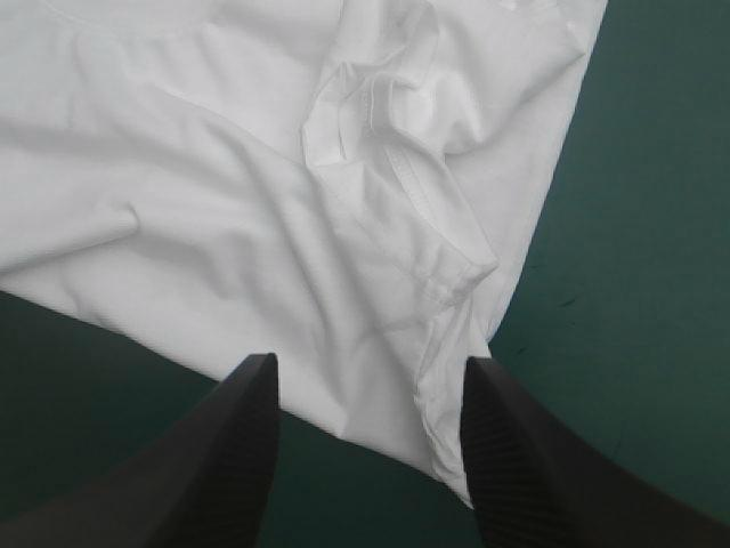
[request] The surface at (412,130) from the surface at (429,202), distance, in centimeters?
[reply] It's about 4 centimeters.
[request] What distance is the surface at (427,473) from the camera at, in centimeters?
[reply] 27 centimeters or so.
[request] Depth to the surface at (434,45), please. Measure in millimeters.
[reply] The depth is 283 millimeters.
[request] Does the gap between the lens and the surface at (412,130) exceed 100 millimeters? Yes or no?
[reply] yes
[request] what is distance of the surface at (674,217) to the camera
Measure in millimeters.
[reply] It's 265 millimeters away.
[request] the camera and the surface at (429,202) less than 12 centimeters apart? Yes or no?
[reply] no
